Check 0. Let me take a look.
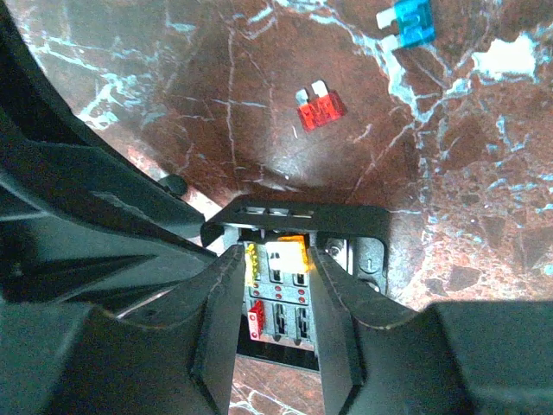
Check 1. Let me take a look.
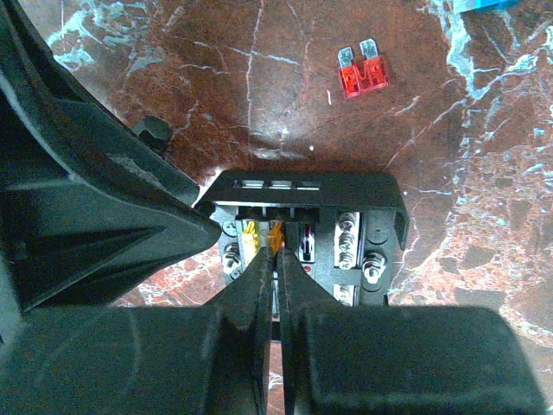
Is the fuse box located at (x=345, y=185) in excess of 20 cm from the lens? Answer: No.
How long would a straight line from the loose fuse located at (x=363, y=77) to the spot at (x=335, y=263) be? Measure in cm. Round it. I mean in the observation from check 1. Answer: 8 cm.
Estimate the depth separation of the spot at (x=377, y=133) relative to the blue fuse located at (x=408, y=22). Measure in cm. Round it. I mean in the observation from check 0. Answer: 2 cm.
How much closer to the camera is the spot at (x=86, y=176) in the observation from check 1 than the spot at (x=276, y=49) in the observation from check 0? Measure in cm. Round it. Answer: 8 cm.
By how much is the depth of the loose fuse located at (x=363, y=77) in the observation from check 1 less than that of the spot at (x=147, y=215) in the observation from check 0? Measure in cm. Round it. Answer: 3 cm.
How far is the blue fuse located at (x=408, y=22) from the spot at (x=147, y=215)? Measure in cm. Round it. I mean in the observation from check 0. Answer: 14 cm.
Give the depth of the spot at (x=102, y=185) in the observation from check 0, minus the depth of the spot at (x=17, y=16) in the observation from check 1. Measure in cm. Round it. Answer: 6 cm.
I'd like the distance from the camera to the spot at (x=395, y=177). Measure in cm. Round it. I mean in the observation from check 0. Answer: 16 cm.
